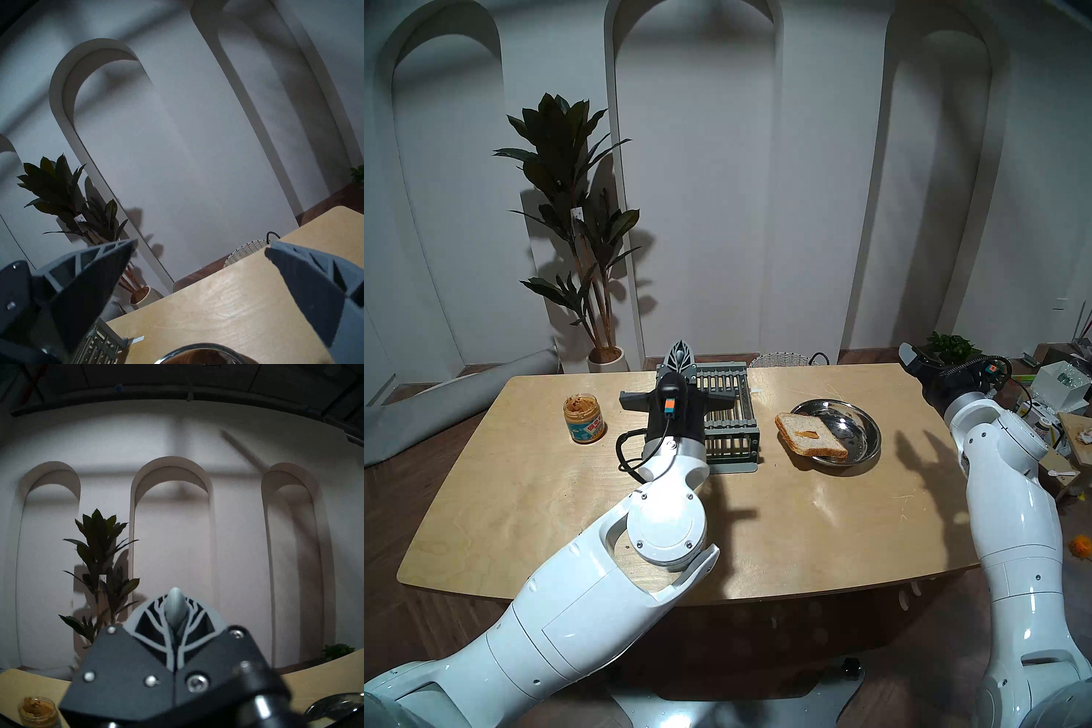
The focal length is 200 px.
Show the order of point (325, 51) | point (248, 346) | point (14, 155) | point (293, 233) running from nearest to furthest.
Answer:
1. point (248, 346)
2. point (293, 233)
3. point (325, 51)
4. point (14, 155)

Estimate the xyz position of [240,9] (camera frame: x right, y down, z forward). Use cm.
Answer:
(47.9, -151.1, 146.8)

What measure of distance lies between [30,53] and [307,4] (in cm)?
237.4

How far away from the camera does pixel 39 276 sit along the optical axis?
2.62 inches

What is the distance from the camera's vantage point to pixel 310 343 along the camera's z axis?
18.6 cm

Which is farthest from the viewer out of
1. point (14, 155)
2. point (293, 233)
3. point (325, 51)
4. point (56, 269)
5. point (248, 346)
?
point (14, 155)

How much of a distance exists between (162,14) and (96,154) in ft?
4.082

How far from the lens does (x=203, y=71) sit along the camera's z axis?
139.7 cm

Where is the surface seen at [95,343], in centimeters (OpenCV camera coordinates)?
(-16.7, 29.7, 31.5)

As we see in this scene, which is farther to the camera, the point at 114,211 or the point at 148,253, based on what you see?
the point at 148,253

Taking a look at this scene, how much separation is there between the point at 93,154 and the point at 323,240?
1793mm

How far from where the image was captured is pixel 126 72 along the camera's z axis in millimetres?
1608

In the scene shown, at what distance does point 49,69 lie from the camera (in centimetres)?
145.4

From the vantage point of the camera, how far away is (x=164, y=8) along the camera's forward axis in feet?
4.391

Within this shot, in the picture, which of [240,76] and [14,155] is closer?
[240,76]

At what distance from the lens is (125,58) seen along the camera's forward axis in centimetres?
159.0

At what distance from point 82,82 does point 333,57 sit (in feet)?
6.935

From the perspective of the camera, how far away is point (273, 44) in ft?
4.904

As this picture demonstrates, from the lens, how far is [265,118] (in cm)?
159.8

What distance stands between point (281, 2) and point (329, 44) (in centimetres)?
54.3

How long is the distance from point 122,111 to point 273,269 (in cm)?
167.1

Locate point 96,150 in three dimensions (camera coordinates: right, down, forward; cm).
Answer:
(-75.2, -27.1, 173.1)
